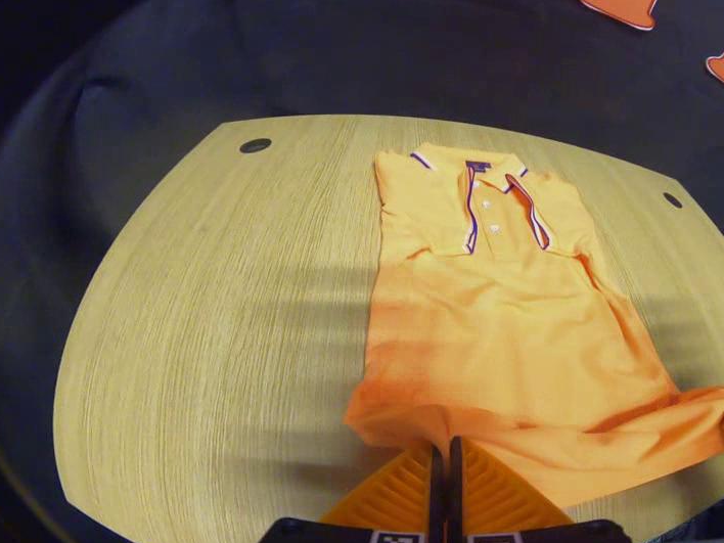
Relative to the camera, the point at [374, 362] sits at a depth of 25.5 centimeters.
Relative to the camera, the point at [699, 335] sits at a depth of 24.2 centimeters.
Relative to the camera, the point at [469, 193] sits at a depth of 37.5 centimeters.
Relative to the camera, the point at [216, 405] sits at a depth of 23.8 centimeters.
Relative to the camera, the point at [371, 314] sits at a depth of 28.4 centimeters.
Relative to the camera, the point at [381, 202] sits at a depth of 39.5 centimeters.
